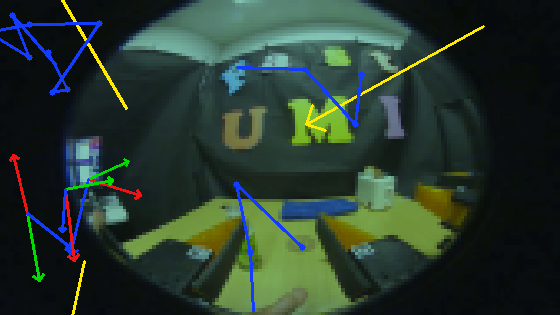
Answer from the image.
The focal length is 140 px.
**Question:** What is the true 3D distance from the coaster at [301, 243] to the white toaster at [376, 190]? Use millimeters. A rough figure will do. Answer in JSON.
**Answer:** {"estimate_mm": 373}

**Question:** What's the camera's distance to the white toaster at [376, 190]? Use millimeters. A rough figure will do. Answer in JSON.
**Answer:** {"estimate_mm": 448}

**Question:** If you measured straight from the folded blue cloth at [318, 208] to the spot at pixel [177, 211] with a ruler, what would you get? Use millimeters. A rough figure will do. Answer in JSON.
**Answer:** {"estimate_mm": 800}

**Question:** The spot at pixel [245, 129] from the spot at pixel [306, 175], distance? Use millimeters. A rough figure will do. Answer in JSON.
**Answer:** {"estimate_mm": 446}

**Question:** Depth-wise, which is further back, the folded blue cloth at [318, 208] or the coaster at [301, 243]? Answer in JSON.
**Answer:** {"estimate": "folded blue cloth"}

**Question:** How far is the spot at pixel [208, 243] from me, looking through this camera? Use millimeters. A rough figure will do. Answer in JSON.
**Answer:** {"estimate_mm": 81}

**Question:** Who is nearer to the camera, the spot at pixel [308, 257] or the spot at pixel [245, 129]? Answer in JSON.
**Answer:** {"estimate": "spot at pixel [308, 257]"}

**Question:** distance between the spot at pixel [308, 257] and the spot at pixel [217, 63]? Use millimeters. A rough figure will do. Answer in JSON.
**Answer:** {"estimate_mm": 1560}

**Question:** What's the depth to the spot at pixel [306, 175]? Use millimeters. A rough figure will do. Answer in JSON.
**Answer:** {"estimate_mm": 686}

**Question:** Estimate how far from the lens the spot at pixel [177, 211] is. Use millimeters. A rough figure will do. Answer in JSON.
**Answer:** {"estimate_mm": 620}

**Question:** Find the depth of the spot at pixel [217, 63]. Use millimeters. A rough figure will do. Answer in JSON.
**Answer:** {"estimate_mm": 879}

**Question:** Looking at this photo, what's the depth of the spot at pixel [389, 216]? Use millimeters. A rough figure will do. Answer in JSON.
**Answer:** {"estimate_mm": 363}

